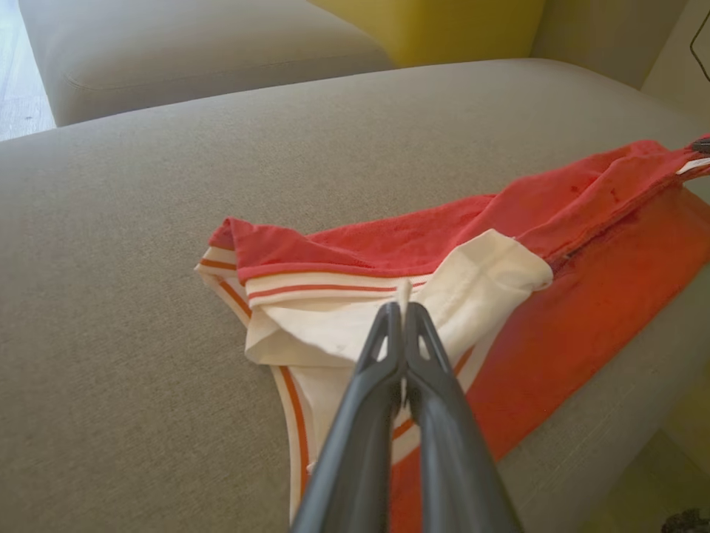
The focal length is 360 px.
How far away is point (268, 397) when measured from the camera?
180mm

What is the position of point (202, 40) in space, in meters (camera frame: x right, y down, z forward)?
(-0.242, -0.361, 0.614)

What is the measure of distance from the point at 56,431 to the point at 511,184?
0.988 ft

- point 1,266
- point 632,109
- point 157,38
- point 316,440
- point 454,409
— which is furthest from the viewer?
point 157,38

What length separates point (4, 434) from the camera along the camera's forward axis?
0.164m

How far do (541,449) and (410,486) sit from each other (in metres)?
0.085

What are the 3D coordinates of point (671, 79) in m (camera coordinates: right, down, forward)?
(0.746, -0.447, 0.762)

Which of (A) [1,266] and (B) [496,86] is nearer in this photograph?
(A) [1,266]

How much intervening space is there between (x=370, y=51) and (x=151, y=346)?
735 millimetres

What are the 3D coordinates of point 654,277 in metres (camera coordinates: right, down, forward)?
(0.229, 0.008, 0.247)

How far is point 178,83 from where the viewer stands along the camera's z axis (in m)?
0.568

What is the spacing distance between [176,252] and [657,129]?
1.818 feet

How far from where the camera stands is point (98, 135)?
0.342 meters

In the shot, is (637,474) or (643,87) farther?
(643,87)

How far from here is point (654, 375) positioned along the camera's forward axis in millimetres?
222

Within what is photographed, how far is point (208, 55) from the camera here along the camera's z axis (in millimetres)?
595

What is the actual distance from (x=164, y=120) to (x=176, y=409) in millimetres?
294

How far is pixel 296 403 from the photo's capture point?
173 mm

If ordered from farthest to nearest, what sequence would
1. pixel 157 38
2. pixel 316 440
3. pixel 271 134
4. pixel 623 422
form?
pixel 157 38 → pixel 271 134 → pixel 623 422 → pixel 316 440

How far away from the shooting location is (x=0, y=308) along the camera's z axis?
207 millimetres

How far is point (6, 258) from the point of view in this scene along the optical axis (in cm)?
23.2

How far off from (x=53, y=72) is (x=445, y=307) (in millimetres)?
715

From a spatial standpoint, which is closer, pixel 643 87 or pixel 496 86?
pixel 496 86
